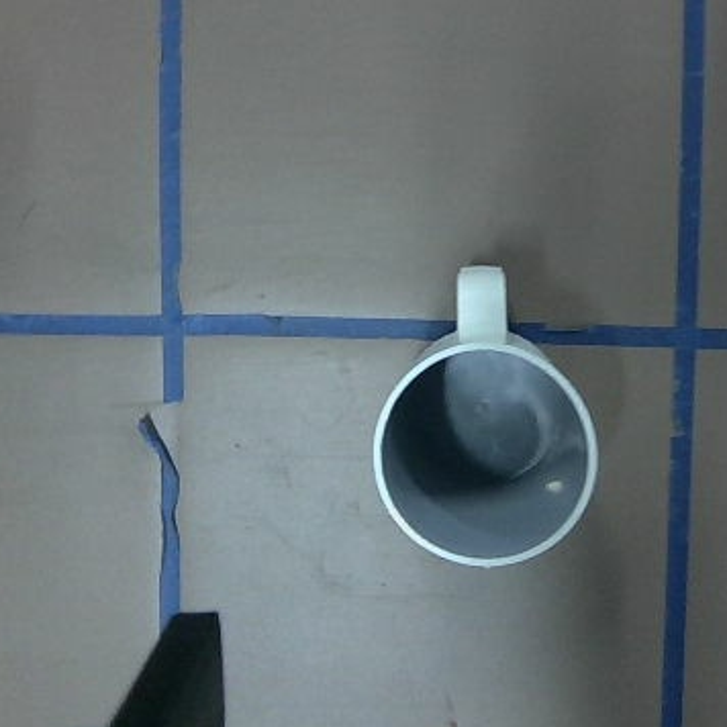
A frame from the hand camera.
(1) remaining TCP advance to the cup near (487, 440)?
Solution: Measured along the approach axis, the fingertips are short of the cup near (487, 440) by 0.282 m.
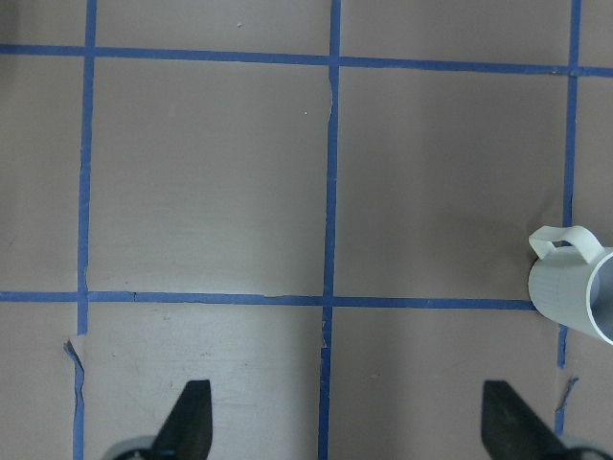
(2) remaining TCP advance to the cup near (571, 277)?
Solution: Measured along the approach axis, the fingertips are short of the cup near (571, 277) by 0.223 m.
